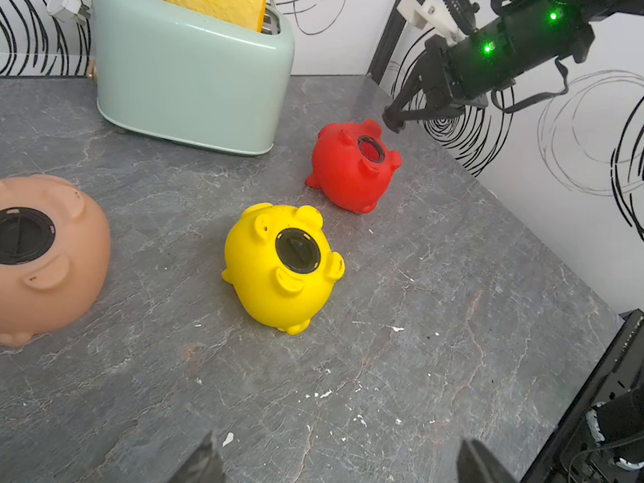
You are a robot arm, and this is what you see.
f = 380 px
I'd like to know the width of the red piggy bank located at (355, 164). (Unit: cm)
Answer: About 11.1 centimetres
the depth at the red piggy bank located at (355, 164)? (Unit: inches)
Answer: About 19.4 inches
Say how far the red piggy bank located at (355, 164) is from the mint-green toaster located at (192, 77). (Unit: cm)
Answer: About 21.7 centimetres
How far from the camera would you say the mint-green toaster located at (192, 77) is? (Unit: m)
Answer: About 0.447 metres
